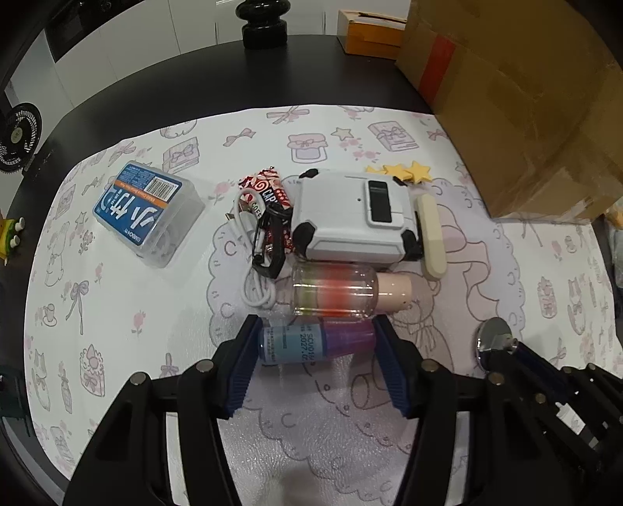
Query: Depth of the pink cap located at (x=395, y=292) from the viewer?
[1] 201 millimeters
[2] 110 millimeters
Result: [2]
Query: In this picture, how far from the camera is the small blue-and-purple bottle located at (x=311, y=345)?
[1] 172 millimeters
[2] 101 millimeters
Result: [2]
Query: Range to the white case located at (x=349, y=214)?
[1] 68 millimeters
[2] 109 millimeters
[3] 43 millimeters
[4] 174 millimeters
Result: [2]
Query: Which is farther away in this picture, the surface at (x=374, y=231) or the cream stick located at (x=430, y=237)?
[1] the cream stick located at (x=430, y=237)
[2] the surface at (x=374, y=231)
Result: [1]
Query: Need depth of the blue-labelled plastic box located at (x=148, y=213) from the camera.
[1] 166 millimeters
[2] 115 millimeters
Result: [2]
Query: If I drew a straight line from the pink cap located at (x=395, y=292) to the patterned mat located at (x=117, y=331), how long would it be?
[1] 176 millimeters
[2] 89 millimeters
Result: [1]
